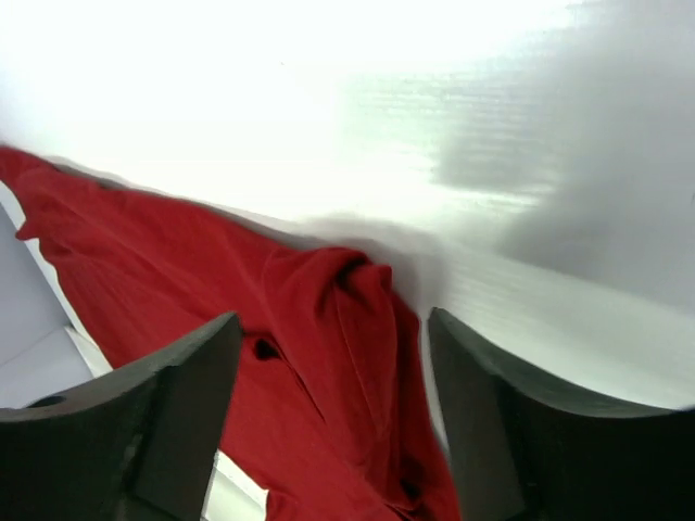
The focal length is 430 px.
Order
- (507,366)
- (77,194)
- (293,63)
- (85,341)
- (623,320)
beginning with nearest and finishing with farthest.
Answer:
(507,366)
(623,320)
(293,63)
(77,194)
(85,341)

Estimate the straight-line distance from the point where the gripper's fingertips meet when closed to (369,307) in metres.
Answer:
0.048

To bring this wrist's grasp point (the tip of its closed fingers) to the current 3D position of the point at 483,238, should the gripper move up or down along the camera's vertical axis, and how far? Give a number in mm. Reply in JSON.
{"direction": "up", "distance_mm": 29}

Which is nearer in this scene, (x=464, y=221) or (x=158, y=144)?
(x=464, y=221)

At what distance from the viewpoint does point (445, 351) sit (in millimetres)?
123

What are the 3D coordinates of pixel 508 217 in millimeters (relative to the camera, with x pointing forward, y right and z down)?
(153, 57, -16)

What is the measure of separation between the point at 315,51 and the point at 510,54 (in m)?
0.076

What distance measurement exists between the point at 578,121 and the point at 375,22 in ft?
0.245

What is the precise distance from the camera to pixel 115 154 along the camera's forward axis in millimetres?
315

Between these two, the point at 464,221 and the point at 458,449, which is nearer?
the point at 458,449

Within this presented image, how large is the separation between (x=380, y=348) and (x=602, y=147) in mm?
121

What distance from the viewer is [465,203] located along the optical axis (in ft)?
0.526

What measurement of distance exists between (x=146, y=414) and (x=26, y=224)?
1.899 feet

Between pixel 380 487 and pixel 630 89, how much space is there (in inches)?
8.52

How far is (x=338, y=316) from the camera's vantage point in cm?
19.5

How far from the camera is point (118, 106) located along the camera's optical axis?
279 mm

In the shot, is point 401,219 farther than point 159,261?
No

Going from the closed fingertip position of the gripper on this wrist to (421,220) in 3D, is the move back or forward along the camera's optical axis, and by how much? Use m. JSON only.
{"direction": "forward", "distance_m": 0.027}

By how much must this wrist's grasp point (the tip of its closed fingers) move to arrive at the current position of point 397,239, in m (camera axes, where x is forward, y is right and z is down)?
(0.040, 0.026, -0.030)

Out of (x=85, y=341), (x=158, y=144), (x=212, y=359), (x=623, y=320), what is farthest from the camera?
(x=85, y=341)

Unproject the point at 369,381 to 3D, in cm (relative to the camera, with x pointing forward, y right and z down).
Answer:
(19.8, 0.9, 5.4)

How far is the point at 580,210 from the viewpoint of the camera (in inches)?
5.36

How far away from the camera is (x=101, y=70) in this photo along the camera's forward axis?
0.269 metres

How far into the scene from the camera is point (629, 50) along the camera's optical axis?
109 mm

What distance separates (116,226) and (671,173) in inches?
13.47

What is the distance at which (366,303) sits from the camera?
7.68 inches

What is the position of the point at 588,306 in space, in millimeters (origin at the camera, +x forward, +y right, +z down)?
(151, 84, 15)
